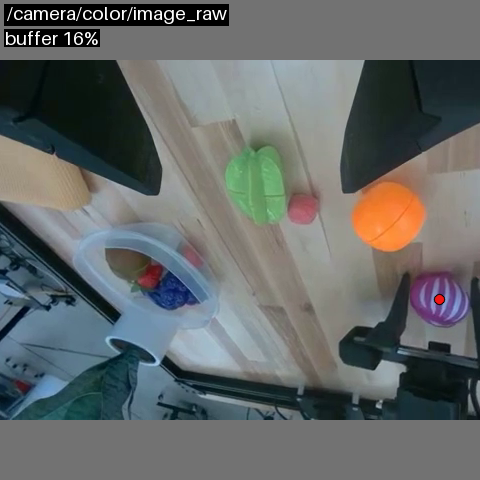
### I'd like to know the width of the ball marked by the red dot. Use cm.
5.4

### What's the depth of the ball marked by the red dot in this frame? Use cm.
28.9

